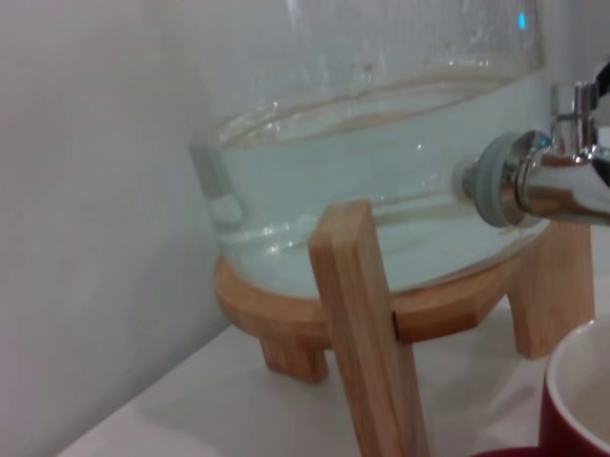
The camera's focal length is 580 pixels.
Work out how far the stand near column 367, row 325 is from the camera's viewpoint. 179 mm.
Depth estimate for the chrome faucet near column 548, row 175, please. 189 mm.
What is the distance between the surface at column 411, row 174 and the stand near column 367, row 325, measured point to point? 60 mm.
Given the surface at column 411, row 174 and the surface at column 495, row 421, return the one closer to the camera. The surface at column 411, row 174.
Which object lies further away from the lens, the surface at column 519, row 106 or the surface at column 64, row 230? The surface at column 64, row 230.
Please determine how far apart the chrome faucet near column 548, row 175 and the surface at column 519, row 106 are. 28 mm.
